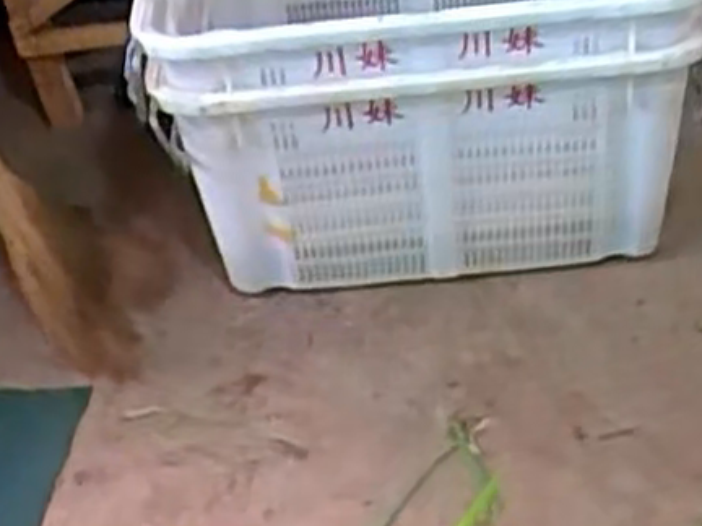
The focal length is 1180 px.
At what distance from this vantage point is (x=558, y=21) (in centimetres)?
132.3

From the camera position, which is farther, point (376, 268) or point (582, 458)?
point (376, 268)

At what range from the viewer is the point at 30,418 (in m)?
1.52

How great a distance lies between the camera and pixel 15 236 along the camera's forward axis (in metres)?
1.68

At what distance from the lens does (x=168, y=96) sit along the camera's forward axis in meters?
1.41

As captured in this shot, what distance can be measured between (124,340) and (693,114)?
821mm

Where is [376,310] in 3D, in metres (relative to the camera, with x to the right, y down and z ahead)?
(0.035, 0.066, 1.629)

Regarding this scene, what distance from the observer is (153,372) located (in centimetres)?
161.1

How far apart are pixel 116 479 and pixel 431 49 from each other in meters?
0.65

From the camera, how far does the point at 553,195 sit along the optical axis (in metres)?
1.54

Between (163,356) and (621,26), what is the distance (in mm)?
768

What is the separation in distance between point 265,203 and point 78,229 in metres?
0.33

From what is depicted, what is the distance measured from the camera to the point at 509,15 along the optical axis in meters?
1.32

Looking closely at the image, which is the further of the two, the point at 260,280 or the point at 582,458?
the point at 260,280

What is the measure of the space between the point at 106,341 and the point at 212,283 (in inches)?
6.57

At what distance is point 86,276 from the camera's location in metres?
1.67

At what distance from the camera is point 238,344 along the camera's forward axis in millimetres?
1612

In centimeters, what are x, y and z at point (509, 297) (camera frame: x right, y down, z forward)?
(21.8, 4.8, 162.2)

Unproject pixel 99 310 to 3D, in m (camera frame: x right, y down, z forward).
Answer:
(-0.352, 0.067, 1.672)

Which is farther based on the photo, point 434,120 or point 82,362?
point 82,362

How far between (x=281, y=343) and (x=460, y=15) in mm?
512
